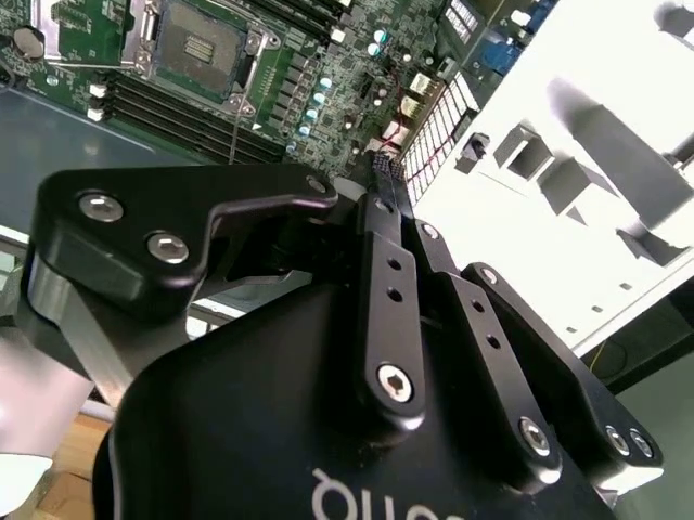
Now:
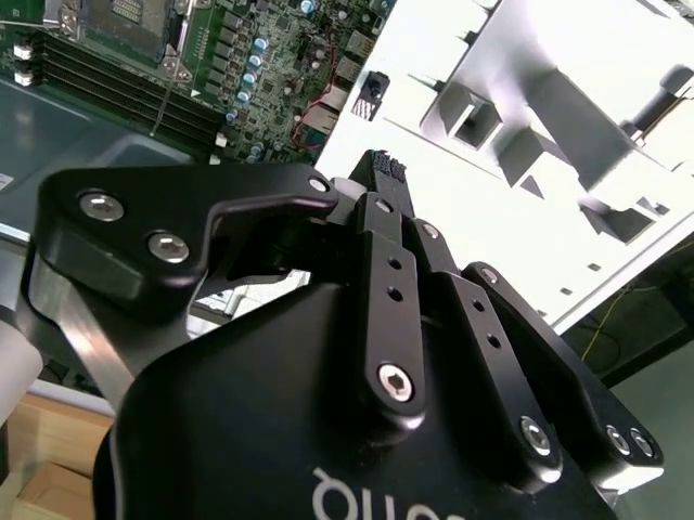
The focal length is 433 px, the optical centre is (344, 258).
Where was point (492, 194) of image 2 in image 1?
[533, 219]
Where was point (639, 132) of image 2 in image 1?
[679, 163]
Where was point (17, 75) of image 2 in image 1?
[90, 111]
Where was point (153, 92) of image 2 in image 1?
[216, 125]
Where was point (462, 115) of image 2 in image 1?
[516, 149]
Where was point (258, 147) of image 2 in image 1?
hidden
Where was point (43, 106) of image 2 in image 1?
[111, 139]
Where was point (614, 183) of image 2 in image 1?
[677, 224]
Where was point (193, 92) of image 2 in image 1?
[255, 125]
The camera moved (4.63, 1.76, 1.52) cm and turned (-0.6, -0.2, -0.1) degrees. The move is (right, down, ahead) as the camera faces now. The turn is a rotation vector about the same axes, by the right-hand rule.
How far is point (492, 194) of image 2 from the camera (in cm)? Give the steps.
Same point in image 1: (533, 219)
Lens distortion: small
Without the rotation = (533, 219) rotated by (0.6, 0.2, 0.1) degrees = (535, 215)
Parallax in x = 535 - 492 = 43 px
Pixels from centre = 535 - 344 = 191 px
Depth = (focal length * move right - pixels from centre * move ahead) / parallax = (433 * 4.63 - 191 * 1.52) / 43 = (2004.79 - 290.32) / 43 = 1714.47 / 43 = 39.9 cm
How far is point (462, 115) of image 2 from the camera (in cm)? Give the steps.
Same point in image 1: (516, 149)
Lens distortion: small
Without the rotation = (516, 149) rotated by (0.6, 0.2, 0.1) degrees = (518, 144)
Parallax in x = 518 - 462 = 56 px
Pixels from centre = 518 - 344 = 174 px
Depth = (focal length * move right - pixels from centre * move ahead) / parallax = (433 * 4.63 - 174 * 1.52) / 56 = (2004.79 - 264.48) / 56 = 1740.31 / 56 = 31.1 cm
